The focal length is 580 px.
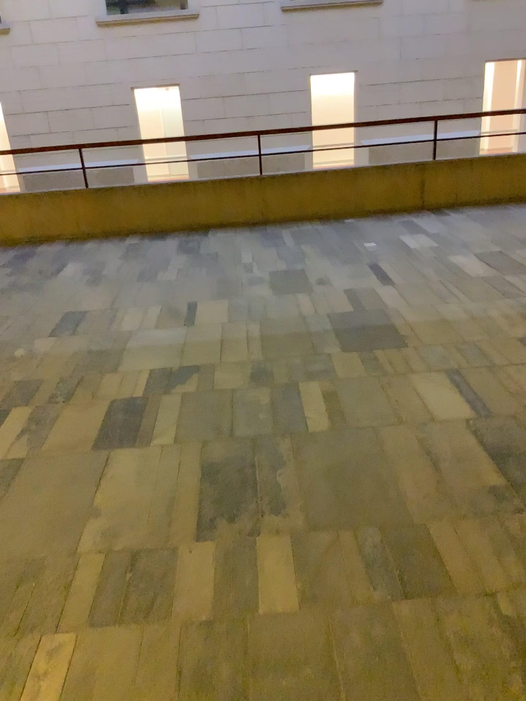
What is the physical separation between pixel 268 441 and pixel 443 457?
70cm

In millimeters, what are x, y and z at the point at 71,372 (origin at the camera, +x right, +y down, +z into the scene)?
(-1042, 162, 3176)

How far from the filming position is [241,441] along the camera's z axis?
2.44 m

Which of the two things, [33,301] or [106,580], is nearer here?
[106,580]

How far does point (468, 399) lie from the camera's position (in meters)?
2.59

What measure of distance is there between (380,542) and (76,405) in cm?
165

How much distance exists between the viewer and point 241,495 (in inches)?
82.8

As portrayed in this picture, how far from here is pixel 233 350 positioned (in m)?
3.29

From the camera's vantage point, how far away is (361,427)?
2475 millimetres

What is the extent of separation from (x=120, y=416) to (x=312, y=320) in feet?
4.67

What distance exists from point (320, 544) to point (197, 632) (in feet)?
1.55

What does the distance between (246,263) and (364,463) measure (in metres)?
2.98

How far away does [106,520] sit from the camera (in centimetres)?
203

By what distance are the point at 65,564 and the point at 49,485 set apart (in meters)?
0.47

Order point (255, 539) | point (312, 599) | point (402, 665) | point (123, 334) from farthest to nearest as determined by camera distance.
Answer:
point (123, 334)
point (255, 539)
point (312, 599)
point (402, 665)

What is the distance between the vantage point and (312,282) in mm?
4324

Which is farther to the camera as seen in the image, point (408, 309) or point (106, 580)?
point (408, 309)

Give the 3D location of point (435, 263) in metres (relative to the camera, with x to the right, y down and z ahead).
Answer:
(1.36, -0.63, 4.54)

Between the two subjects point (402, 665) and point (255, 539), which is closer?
point (402, 665)

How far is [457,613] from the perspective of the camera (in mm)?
1578

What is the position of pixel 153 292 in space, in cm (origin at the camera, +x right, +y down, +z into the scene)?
(-81, -37, 434)

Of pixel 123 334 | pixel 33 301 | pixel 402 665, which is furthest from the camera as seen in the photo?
pixel 33 301

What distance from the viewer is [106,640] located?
1574mm
